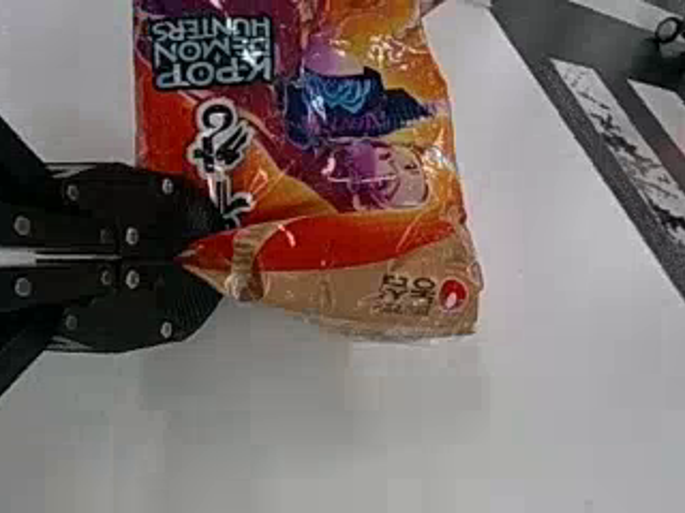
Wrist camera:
The spot at pixel (219, 394) — depth? (Unit: m) A rough figure will do.
0.21
What's the depth to the spot at pixel (632, 390)? (Unit: m) A rough figure will do.
0.30
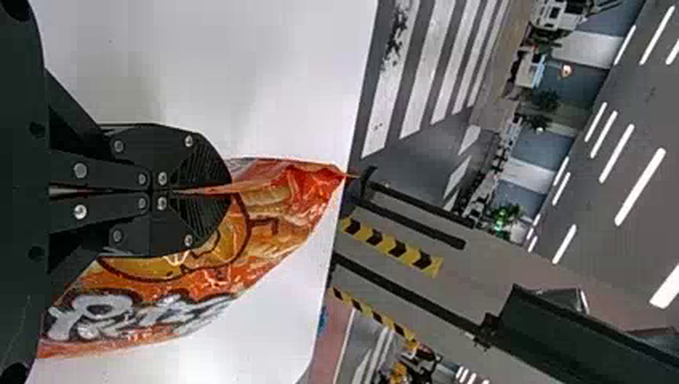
The spot at pixel (628, 282) — depth? (Unit: m) A rough figure will do.
4.12
What's the depth to the spot at pixel (260, 290)? (Unit: m) A rough figure will do.
0.47
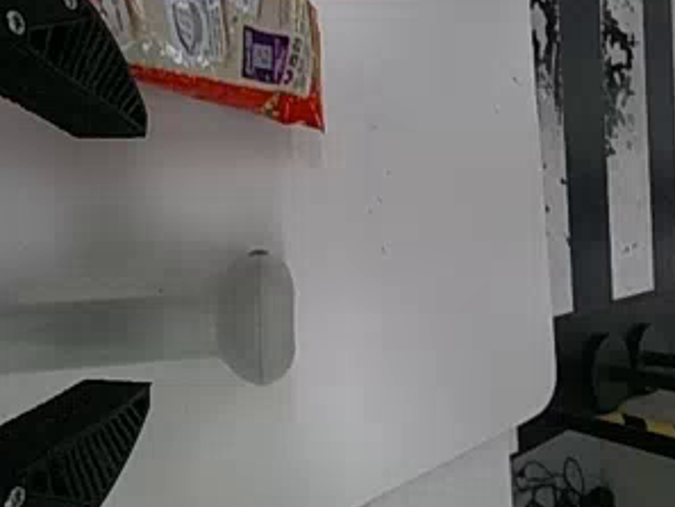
The spot at pixel (655, 446) — depth? (Unit: m) A rough figure will do.
1.19
What's the depth to the spot at pixel (580, 212)? (Unit: m) A rough figure will do.
1.98
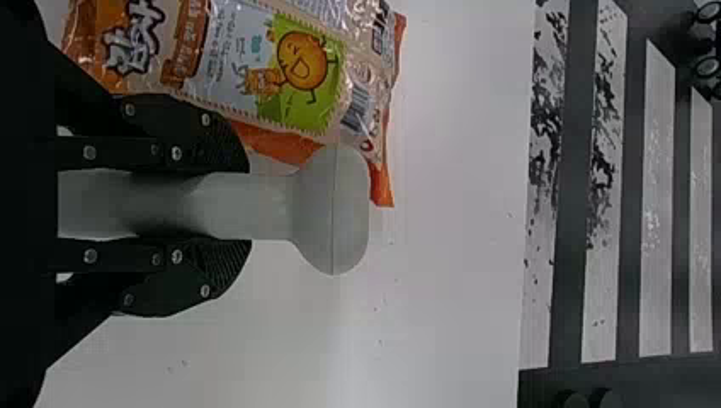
The spot at pixel (672, 373) — depth? (Unit: m) A rough figure will do.
2.66
What's the depth to the bag located at (247, 68)? (Unit: m) A rough figure will do.
0.22
